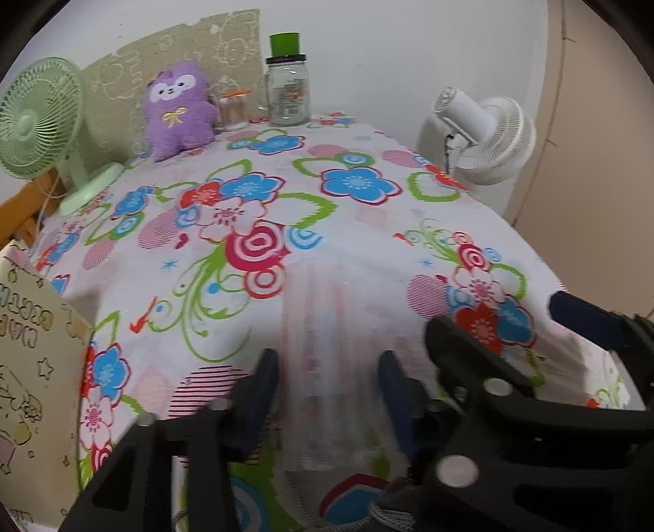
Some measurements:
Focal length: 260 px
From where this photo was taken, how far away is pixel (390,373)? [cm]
9.1 cm
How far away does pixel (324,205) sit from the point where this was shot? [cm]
22.2 cm
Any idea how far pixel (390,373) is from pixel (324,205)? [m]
0.164 m
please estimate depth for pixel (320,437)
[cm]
9.6 cm
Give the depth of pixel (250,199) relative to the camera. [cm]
23.5 cm
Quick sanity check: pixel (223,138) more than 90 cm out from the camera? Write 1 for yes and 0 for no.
0
